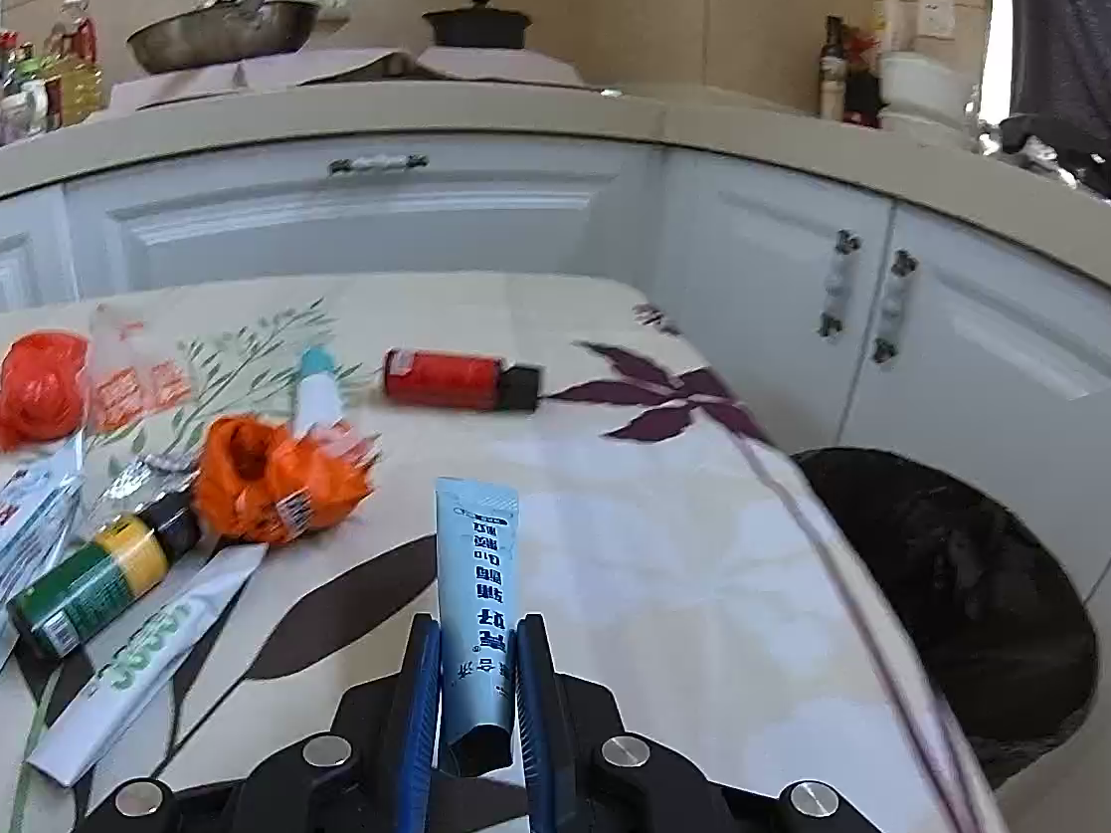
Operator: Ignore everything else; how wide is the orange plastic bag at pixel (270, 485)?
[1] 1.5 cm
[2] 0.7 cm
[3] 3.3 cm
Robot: [3] 3.3 cm
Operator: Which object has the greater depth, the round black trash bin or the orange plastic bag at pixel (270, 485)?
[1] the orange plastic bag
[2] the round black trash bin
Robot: [2] the round black trash bin
